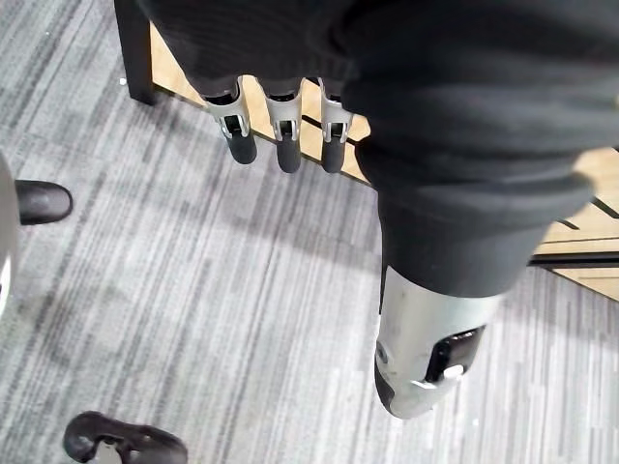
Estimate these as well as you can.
How far away does the point at column 171, row 316 sit from the point where this was shot? A rough figure will do. Tell me briefly.

53 cm or so.

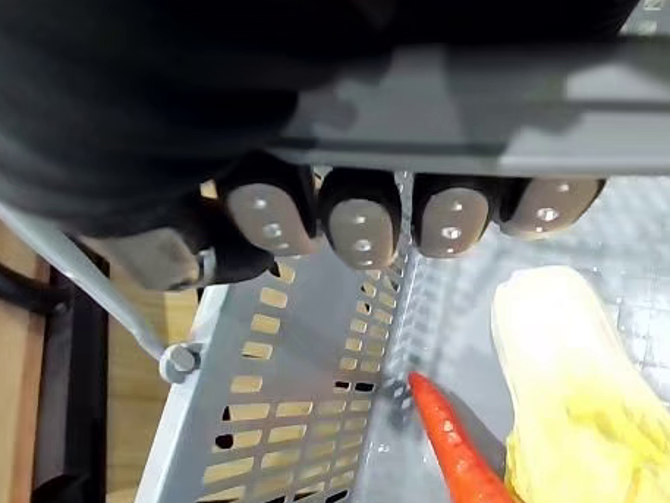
How far away does the point at column 348, row 415 sit from the point where this was shot? A rough figure will do. Tell me briefly.

29 cm or so.

